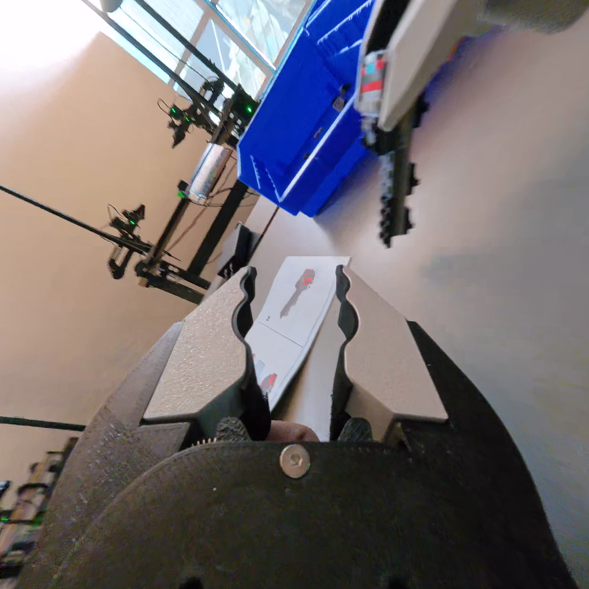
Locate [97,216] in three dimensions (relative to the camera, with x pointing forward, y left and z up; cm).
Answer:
(208.8, 166.3, 65.7)

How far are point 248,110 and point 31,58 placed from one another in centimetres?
182.8

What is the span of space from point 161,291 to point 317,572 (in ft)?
9.09

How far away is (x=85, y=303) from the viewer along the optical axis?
7.277 feet

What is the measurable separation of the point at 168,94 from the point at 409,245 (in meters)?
2.75

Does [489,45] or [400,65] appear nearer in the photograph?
[400,65]

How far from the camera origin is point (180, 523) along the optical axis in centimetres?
4.3

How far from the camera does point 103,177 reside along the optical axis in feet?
6.68

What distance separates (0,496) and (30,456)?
2.582 feet

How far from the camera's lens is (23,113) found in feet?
5.76

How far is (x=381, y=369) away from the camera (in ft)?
0.24

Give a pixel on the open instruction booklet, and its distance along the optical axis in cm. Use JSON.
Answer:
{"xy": [296, 306], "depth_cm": 26.6}

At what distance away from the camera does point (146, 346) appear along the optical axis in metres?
2.55

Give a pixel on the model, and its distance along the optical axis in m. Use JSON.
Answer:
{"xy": [371, 79], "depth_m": 0.108}

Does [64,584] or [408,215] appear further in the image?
[408,215]

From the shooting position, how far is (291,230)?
1.188 ft

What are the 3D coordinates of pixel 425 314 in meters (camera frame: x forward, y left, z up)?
(0.150, -0.079, -0.012)

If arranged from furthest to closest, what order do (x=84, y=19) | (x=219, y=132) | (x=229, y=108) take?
1. (x=84, y=19)
2. (x=219, y=132)
3. (x=229, y=108)

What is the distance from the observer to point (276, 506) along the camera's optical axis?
4.4cm
